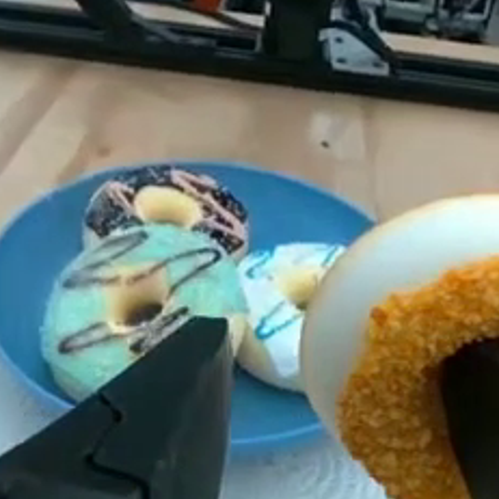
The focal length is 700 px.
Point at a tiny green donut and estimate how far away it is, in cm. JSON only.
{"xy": [152, 277], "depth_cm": 28.0}
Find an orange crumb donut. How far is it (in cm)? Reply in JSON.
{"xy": [489, 266], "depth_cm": 8.7}
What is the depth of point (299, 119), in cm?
53.9
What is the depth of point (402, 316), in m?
0.089
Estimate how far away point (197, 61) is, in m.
0.594
